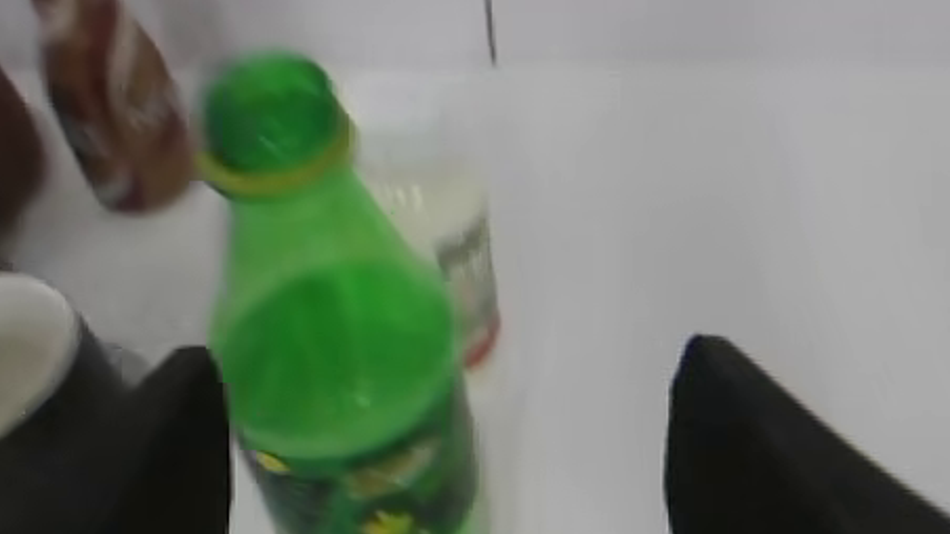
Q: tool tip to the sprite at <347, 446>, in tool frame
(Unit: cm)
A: left 1.8 cm / down 4.0 cm / forward 4.9 cm
